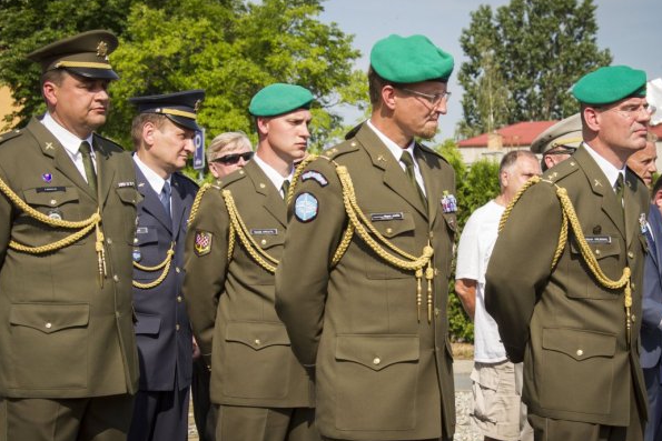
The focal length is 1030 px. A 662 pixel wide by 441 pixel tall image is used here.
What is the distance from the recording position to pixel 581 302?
4.38 meters

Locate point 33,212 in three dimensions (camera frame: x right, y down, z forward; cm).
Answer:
(-133, -4, 465)

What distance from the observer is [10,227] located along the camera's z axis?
468 cm

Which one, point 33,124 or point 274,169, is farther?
point 274,169

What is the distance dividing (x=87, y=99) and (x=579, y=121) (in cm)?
321

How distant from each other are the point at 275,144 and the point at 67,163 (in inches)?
54.5

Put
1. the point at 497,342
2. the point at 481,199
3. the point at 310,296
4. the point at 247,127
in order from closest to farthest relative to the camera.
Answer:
the point at 310,296 → the point at 497,342 → the point at 481,199 → the point at 247,127

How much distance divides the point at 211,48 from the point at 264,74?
5.44 feet

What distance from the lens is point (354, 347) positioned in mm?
3931

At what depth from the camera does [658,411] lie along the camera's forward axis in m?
6.38

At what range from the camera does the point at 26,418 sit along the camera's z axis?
15.1ft

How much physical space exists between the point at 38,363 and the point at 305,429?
4.74 feet

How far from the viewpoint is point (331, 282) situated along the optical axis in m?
4.08

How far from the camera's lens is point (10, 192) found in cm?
463

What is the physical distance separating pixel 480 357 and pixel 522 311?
2.73m

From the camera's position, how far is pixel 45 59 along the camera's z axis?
5007 millimetres

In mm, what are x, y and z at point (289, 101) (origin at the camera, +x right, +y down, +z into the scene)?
(-237, -686, 5952)

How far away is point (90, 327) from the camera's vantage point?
469 centimetres

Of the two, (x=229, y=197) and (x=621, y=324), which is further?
(x=229, y=197)

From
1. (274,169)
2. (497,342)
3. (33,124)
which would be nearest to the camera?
(33,124)

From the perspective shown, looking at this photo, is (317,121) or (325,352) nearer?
(325,352)

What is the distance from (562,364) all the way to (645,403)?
0.42 m

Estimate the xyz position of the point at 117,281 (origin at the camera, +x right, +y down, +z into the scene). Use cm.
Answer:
(-100, 29, 483)
